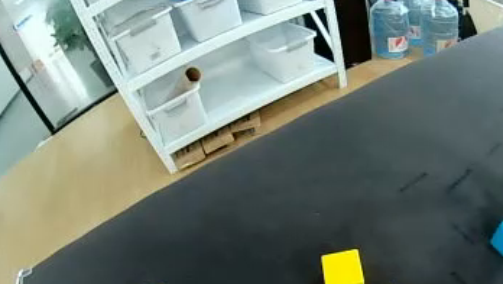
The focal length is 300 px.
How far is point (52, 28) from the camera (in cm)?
190.2
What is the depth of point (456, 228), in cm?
24.7
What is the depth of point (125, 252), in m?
0.321
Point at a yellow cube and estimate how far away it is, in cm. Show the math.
Position in the image: (343, 276)
Opposite edges: (323, 278), (362, 272)
Size in pixels = √((362 - 323)² + (278 - 272)²) = 39 px
Physical size ≈ 3.0 cm
Depth = focal length · physical size / size in pixels = 300 · 3.0 / 39 = 23.1 cm
